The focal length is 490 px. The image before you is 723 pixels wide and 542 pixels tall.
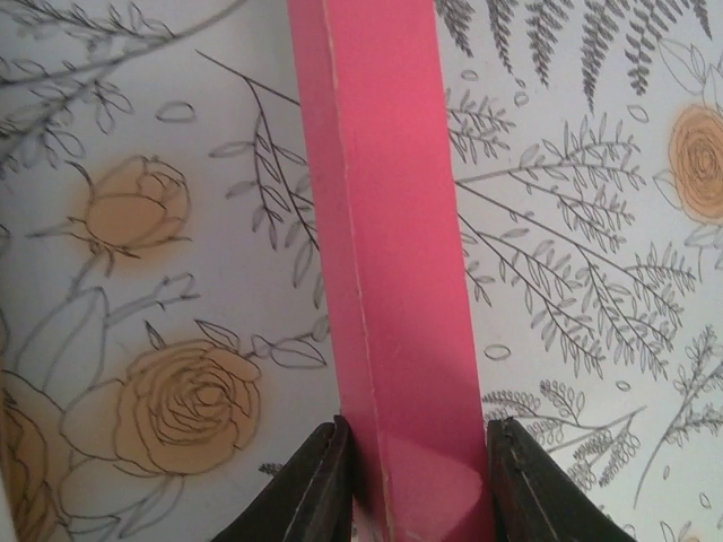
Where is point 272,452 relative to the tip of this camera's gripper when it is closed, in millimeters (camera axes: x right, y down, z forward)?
(-29, 3, 9)

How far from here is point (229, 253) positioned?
102 mm

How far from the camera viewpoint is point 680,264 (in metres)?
0.15

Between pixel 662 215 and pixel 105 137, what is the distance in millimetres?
152

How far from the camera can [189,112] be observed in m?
0.10

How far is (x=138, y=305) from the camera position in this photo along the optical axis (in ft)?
0.31

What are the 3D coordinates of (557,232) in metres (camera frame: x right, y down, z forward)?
(0.055, -0.011, 0.131)

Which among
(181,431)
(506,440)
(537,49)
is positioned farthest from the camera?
(537,49)

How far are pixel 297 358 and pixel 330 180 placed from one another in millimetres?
40

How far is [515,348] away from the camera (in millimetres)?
125

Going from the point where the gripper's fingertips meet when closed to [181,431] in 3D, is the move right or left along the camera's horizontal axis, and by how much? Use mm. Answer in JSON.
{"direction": "left", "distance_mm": 46}

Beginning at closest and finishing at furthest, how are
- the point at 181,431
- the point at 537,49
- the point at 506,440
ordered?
the point at 506,440
the point at 181,431
the point at 537,49

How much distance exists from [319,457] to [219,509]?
3.6 cm

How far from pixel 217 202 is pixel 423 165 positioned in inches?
1.71

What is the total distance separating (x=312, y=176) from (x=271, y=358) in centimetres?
3.8

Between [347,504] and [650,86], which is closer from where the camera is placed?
[347,504]

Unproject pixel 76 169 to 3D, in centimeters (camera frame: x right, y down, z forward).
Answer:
(-5.1, -1.8, 9.2)

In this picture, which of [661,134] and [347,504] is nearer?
[347,504]

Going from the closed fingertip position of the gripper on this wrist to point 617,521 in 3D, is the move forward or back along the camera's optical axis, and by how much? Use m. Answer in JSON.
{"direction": "forward", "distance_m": 0.041}

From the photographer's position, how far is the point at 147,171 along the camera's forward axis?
0.10 meters

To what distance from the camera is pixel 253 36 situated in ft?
0.34

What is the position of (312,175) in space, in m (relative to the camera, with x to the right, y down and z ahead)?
(-0.010, -0.019, 0.099)

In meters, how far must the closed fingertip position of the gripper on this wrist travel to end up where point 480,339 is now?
0.04

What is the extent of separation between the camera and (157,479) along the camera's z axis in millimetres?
96

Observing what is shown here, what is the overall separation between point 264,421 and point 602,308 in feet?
0.32

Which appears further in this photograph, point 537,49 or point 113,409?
point 537,49

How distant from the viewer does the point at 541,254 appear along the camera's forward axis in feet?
0.42
